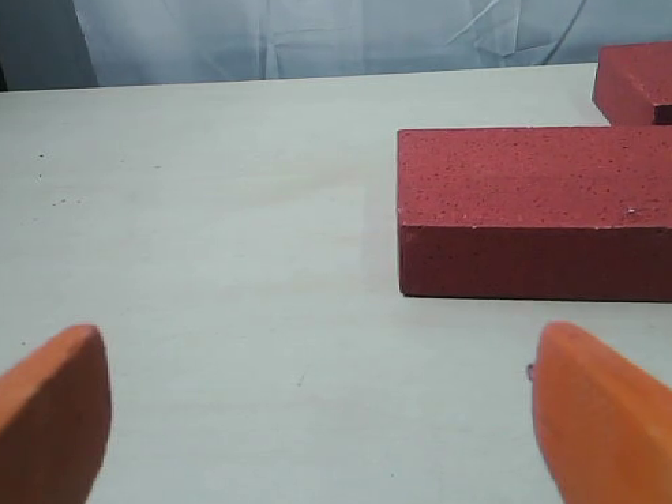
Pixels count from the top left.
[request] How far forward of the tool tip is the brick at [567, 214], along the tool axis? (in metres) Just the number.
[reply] 0.250
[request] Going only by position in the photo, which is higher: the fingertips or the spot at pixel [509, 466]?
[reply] the fingertips
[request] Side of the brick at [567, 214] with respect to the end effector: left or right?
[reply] right
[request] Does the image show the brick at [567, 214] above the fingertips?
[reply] yes
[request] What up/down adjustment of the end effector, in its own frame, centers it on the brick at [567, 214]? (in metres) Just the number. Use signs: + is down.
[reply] 0.070
